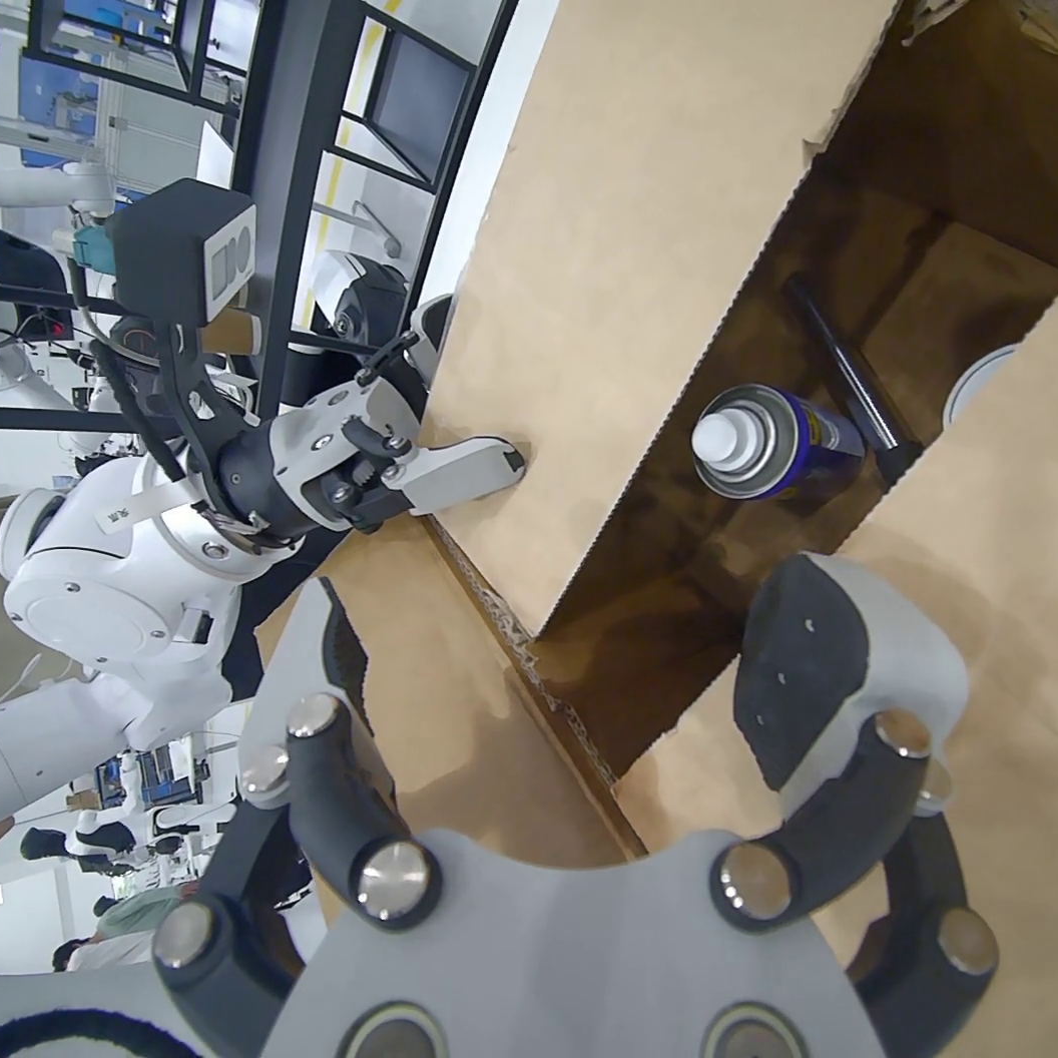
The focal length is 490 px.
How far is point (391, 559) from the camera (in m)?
0.242
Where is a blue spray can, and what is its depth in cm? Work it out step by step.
Pixel: (762, 446)
Opposite edges: (766, 386), (786, 490)
Span in the image = √((786 − 766)² + (490 − 386)²) = 106 px
Physical span ≈ 3.8 cm
Depth = focal length × physical span ÷ span in the image = 490 × 3.8 ÷ 106 = 17.6 cm
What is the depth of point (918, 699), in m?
0.076
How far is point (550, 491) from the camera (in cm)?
18.4
